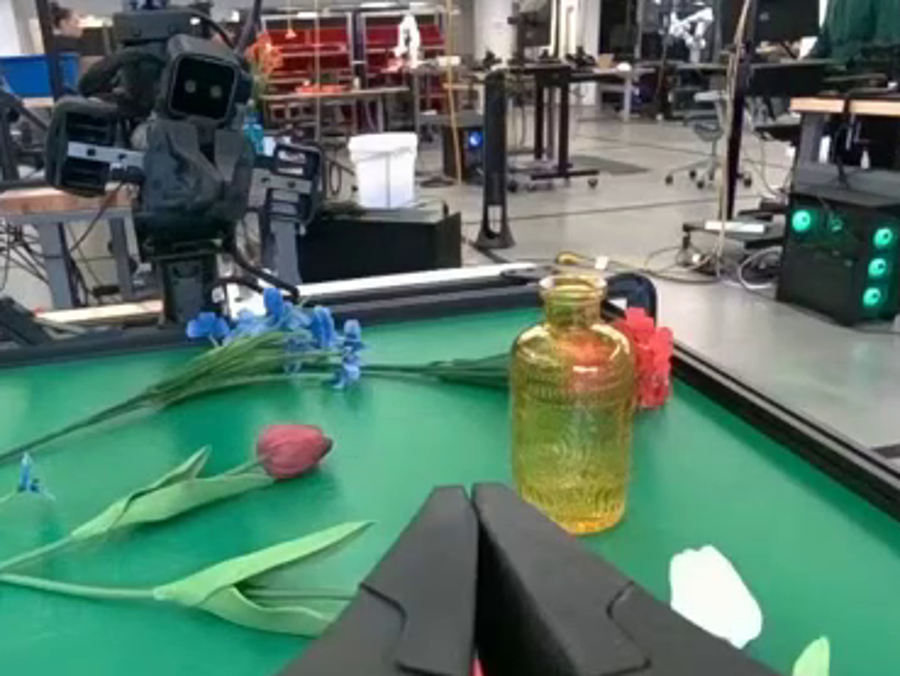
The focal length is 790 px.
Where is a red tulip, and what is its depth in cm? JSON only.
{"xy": [291, 445], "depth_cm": 47.9}
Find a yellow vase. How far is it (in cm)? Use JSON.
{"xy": [571, 362], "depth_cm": 38.7}
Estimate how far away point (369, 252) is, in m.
2.694
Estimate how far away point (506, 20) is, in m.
4.901
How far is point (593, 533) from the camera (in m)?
0.413
